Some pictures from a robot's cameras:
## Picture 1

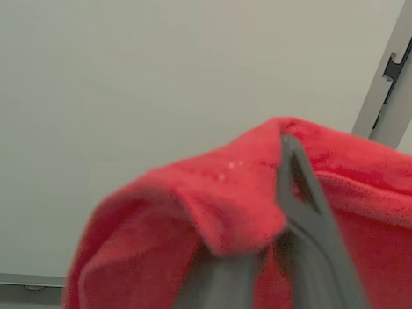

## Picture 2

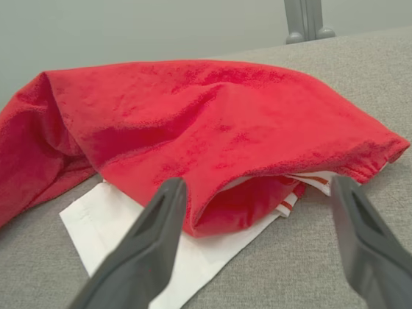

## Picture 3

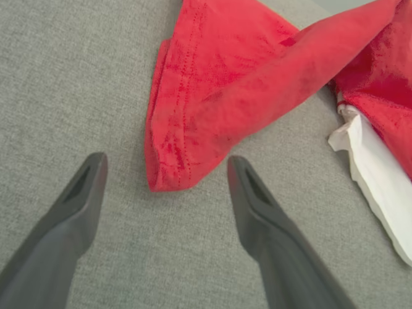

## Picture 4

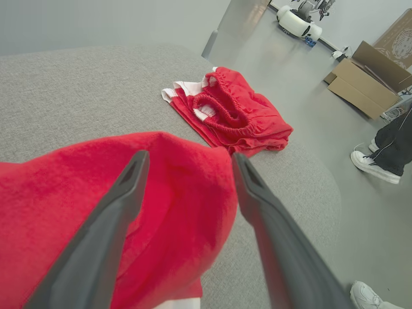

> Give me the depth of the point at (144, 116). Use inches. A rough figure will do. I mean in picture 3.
about 7 inches
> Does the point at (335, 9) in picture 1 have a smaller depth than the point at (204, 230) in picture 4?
no
